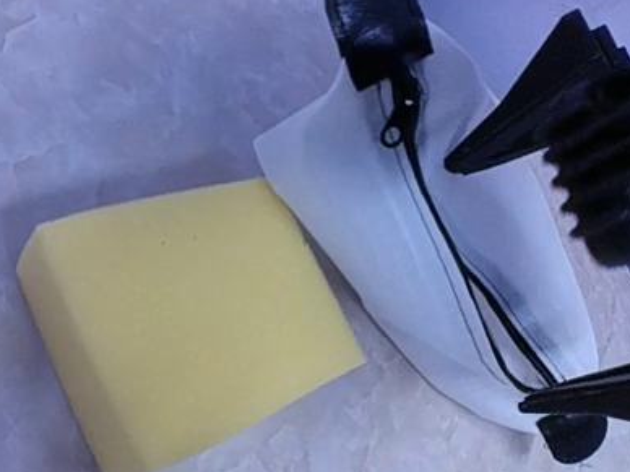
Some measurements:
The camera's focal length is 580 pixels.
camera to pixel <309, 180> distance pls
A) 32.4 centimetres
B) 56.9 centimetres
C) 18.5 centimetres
C) 18.5 centimetres
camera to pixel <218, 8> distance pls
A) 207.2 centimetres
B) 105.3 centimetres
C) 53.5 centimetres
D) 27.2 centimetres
D) 27.2 centimetres
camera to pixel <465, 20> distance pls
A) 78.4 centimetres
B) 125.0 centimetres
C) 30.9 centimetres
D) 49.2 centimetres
D) 49.2 centimetres
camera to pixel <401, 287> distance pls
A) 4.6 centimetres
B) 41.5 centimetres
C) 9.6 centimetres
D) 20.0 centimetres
D) 20.0 centimetres
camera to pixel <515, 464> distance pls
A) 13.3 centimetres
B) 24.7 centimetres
B) 24.7 centimetres
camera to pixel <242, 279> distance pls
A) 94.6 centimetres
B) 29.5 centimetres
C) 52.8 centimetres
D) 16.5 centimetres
D) 16.5 centimetres
